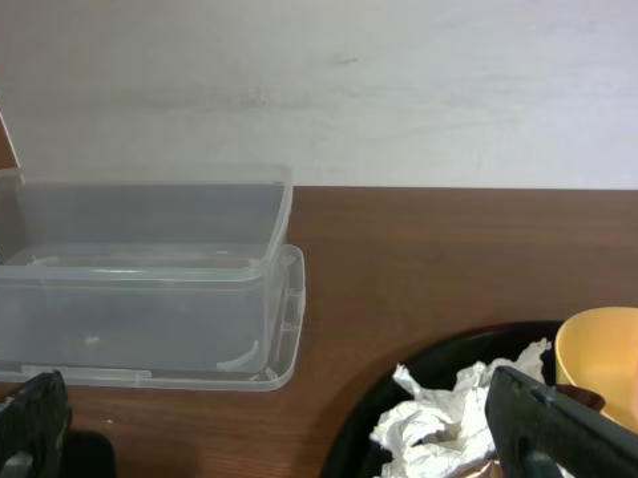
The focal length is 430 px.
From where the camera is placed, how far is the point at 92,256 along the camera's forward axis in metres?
0.459

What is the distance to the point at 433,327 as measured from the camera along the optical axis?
1.206 feet

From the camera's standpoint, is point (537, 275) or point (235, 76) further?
point (235, 76)

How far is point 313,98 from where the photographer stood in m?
0.574

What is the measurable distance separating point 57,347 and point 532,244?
1.525 feet

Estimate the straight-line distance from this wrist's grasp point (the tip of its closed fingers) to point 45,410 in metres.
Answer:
0.048

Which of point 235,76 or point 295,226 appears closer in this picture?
point 295,226

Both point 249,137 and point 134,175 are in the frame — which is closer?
point 134,175

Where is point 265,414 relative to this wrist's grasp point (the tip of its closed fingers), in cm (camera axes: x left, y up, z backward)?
(2.8, -8.5, -19.4)

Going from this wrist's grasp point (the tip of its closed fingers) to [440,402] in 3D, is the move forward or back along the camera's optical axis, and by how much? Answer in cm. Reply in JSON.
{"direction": "forward", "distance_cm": 15.7}

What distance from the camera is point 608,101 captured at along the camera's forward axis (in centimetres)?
55.0

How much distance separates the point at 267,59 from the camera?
55.3cm

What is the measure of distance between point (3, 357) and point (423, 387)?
0.319 meters

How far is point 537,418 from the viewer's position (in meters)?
0.081

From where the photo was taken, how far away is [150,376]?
30.6cm

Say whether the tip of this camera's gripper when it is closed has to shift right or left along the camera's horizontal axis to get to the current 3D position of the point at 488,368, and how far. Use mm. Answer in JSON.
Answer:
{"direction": "right", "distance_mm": 127}

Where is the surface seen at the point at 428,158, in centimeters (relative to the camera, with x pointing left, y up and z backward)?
(-14.7, 10.9, -60.0)

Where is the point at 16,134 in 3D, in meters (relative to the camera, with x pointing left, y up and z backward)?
(0.468, 0.162, -0.625)

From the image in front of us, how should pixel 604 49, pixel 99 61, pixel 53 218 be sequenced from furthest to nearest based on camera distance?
1. pixel 99 61
2. pixel 604 49
3. pixel 53 218

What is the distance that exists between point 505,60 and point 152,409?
0.536m

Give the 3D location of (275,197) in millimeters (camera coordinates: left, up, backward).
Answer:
(42, 40, -410)

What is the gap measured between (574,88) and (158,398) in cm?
57.2

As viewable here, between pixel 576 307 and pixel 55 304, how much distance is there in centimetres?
41.9

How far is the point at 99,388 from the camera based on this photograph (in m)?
0.304

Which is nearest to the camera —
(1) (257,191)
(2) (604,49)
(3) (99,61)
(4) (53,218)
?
(1) (257,191)

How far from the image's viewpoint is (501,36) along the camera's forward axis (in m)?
0.525

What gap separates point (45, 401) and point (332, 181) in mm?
562
